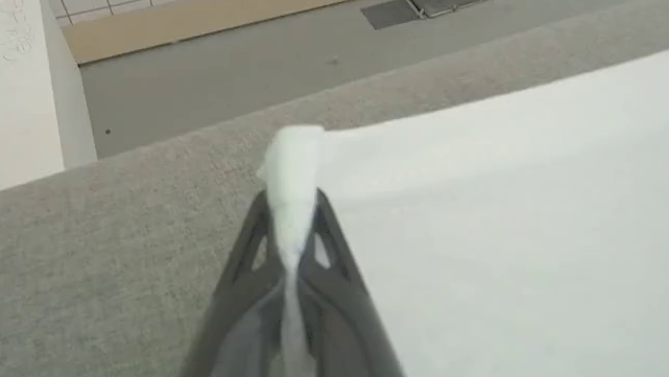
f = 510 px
(1) Checking: how far is the spot at pixel (24, 272) from my camera right now? (Unit: mm) Roughly is fine.
Solution: 119
(2) how far is it the spot at pixel (24, 272) to the spot at pixel (578, 209)
(Unit: mm) Roughly is fine.
Solution: 156
(3) What is the direct line distance between the spot at pixel (224, 189) and the spot at pixel (384, 279)? (Unit: mm) Roughly is fine.
Solution: 50
(4) Find the distance between the spot at pixel (472, 15) and the camera. (Unit: mm) Roughly is fine.
Solution: 753
(5) Estimate depth: the spot at pixel (106, 27). (Unit: mm) Roughly is fine.
Solution: 606
(6) camera distance: the spot at pixel (29, 285) less than the spot at pixel (578, 209)? True or false?
Solution: True
